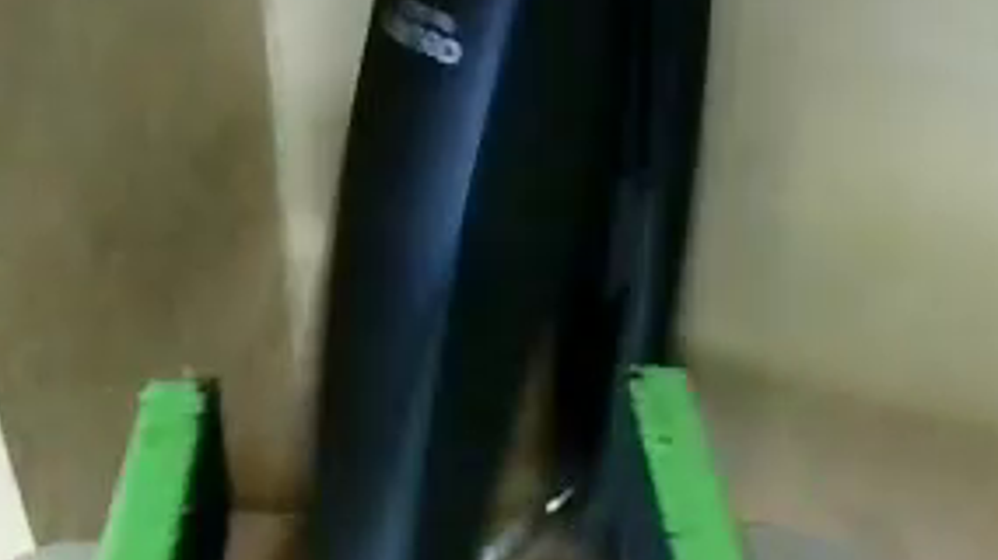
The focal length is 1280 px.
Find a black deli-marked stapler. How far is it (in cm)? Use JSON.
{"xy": [534, 75], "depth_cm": 17.6}
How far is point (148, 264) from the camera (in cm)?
19.6
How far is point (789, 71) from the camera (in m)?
0.19
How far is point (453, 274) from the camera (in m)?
0.18
